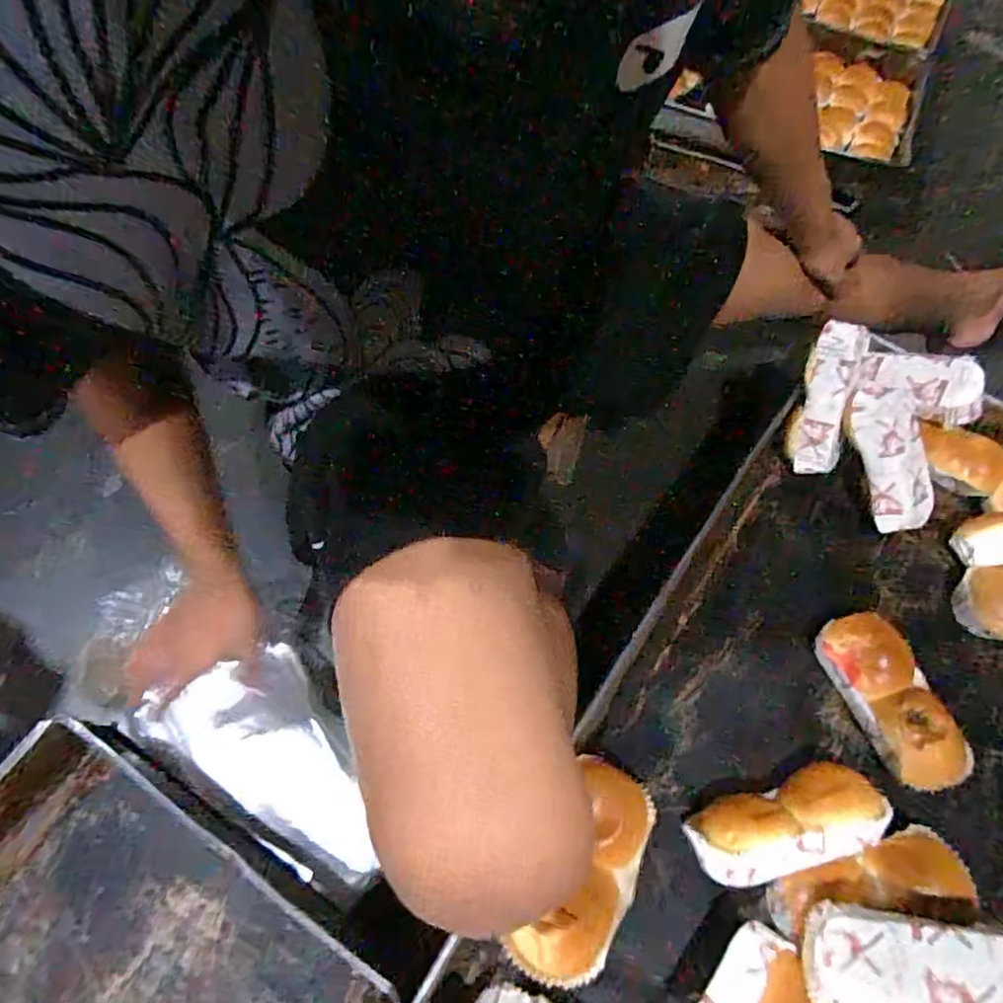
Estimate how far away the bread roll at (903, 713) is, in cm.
50.8
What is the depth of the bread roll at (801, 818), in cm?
44.8
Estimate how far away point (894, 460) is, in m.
0.561
